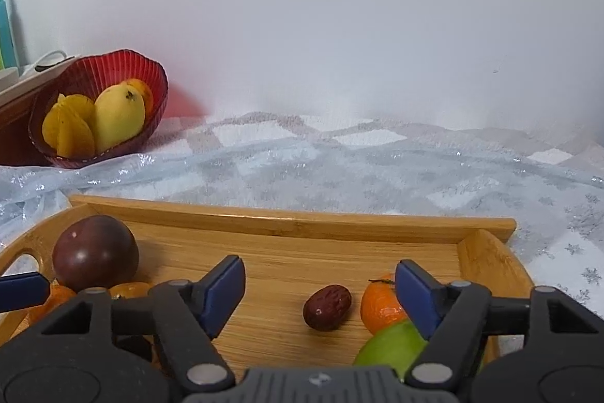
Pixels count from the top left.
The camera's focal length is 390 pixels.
The green fruit at (396, 346) stays put; if you carried the tray at (292, 255) there, would you move it right or left across the image?
=> Right.
Is the width of the wrinkled red date at (327, 306) smaller than 0.013 meters?
=> No.
To end up at the pale snowflake-patterned cloth at (600, 236), should the green fruit at (396, 346) be nudged left or right?
=> Right.
Which vertical direction in the frame gets the green fruit at (396, 346) over to the pale snowflake-patterned cloth at (600, 236)?
=> Up.
On the screen, to get to the green fruit at (396, 346), which vertical direction does the tray at (292, 255) need to take?
=> Down.
